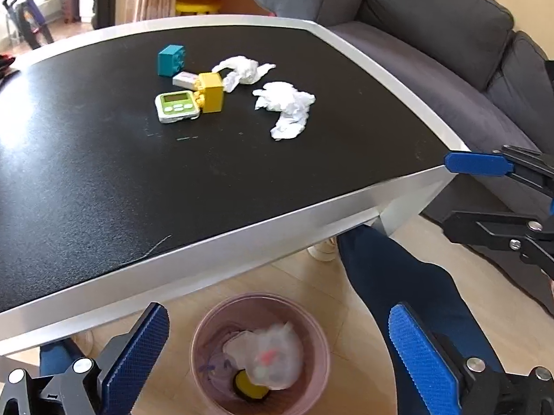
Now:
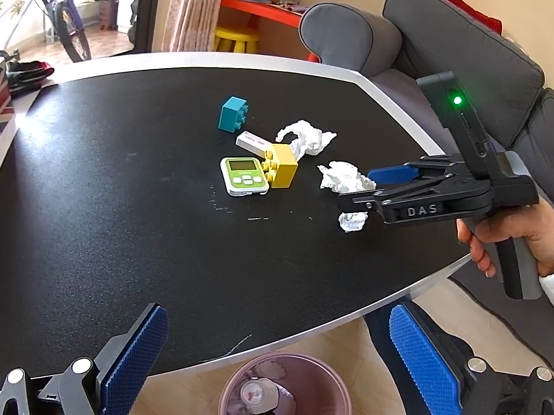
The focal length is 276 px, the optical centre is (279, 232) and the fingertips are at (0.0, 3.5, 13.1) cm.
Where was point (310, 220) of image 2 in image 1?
[240, 134]
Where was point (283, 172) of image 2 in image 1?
[212, 96]
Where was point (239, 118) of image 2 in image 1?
[176, 62]
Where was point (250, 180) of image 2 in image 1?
[181, 107]
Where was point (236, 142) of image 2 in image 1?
[173, 81]
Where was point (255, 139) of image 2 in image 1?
[190, 77]
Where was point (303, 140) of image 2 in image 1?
[237, 71]
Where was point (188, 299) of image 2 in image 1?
[116, 209]
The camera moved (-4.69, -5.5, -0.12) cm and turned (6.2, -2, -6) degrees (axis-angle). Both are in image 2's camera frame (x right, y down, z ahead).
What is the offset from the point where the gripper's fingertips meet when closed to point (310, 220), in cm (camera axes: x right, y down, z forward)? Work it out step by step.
Same point in image 1: (240, 134)
Lens distortion: too large to triangulate
Estimated depth ≈ 25.5 cm
Right of the camera = (x - centre x) × depth / focal length = (310 - 279) × 25.5 / 276 = 2.9 cm
Down from the camera = (y - centre y) × depth / focal length = (220 - 232) × 25.5 / 276 = -1.1 cm
From the fingertips = (right, down, depth) - fingertips = (2.9, -1.1, 25.5) - (0.0, 3.5, 13.1) = (2.9, -4.6, 12.4) cm
Between the fingers? no
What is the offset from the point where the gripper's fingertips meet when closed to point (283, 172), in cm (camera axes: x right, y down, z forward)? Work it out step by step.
Same point in image 1: (212, 96)
Lens distortion: too large to triangulate
Estimated depth ≈ 25.2 cm
Right of the camera = (x - centre x) × depth / focal length = (283 - 279) × 25.2 / 276 = 0.4 cm
Down from the camera = (y - centre y) × depth / focal length = (172 - 232) × 25.2 / 276 = -5.5 cm
From the fingertips = (right, down, depth) - fingertips = (0.4, -5.5, 25.2) - (0.0, 3.5, 13.1) = (0.4, -9.0, 12.1) cm
Between the fingers? no
